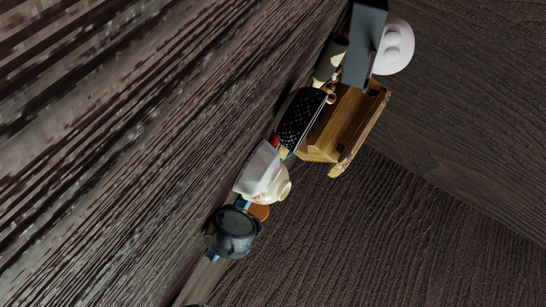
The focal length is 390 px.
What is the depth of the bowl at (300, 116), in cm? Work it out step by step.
Opposite edges: (313, 87), (279, 143)
Actual size ≈ 11.6 cm
Size in pixels = √((313 - 279)² + (143 - 87)²) = 66 px
Depth = focal length · actual size / size in pixels = 390 · 11.6 / 66 = 68.5 cm
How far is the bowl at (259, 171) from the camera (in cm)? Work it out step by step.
Opposite edges: (268, 141), (236, 192)
Actual size ≈ 11.4 cm
Size in pixels = √((268 - 236)² + (192 - 141)²) = 60 px
Depth = focal length · actual size / size in pixels = 390 · 11.4 / 60 = 74.1 cm
